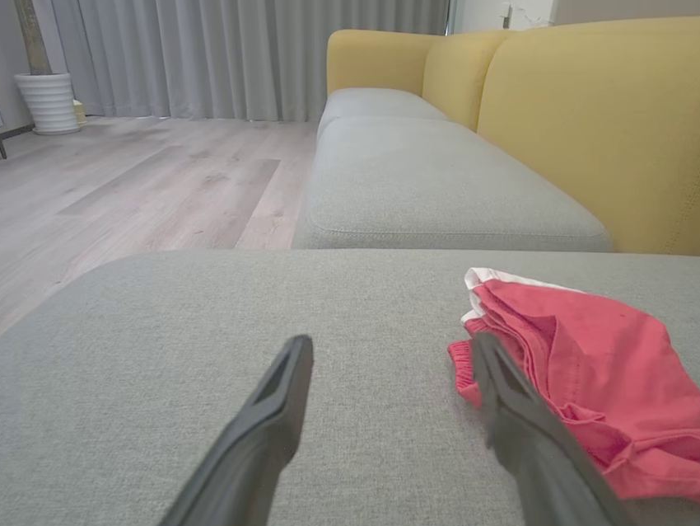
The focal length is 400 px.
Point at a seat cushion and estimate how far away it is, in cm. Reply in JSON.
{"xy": [417, 187], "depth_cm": 73.6}
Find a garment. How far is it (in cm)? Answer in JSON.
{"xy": [589, 345], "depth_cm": 24.6}
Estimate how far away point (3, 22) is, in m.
2.380
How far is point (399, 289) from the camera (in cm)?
39.3
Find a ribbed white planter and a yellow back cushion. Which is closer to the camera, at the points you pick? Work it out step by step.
Ribbed white planter: at (44, 88), depth ≈ 252.0 cm
Yellow back cushion: at (695, 121), depth ≈ 59.3 cm
Compare the depths: 59.3 < 252.0
Closer: yellow back cushion
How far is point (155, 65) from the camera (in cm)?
318.6
